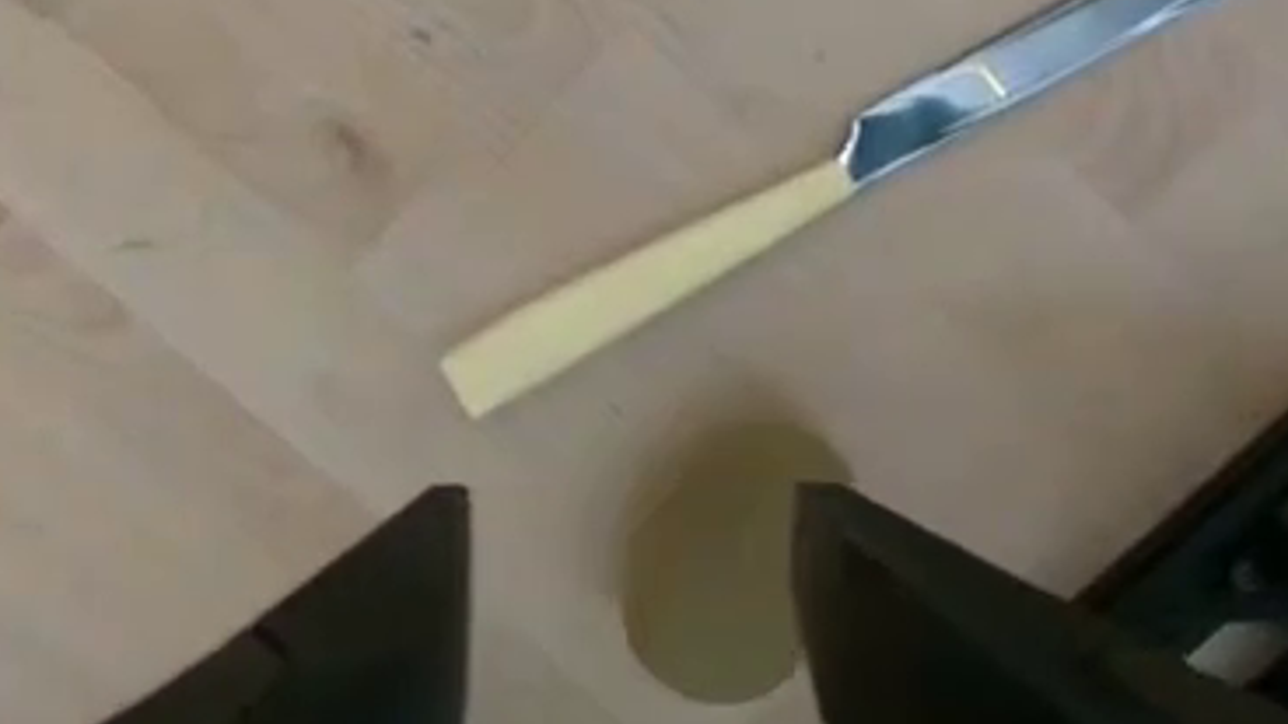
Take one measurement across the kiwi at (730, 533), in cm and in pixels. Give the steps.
Physical span: about 7.2 cm
Opposite edges: (685, 694), (762, 421)
Span in pixels = sqrt((762 - 685)^2 + (694 - 421)^2) = 284 px
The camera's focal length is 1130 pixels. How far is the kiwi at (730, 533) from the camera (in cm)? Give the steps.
Distance = focal length * physical span / span in pixels = 1130 * 7.2 / 284 = 28.6 cm
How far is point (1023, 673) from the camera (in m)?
0.067
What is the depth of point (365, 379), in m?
0.299
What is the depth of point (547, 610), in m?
0.312
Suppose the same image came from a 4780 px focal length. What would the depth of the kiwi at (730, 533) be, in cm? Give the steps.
Distance = focal length * physical span / span in pixels = 4780 * 7.2 / 284 = 121.2 cm
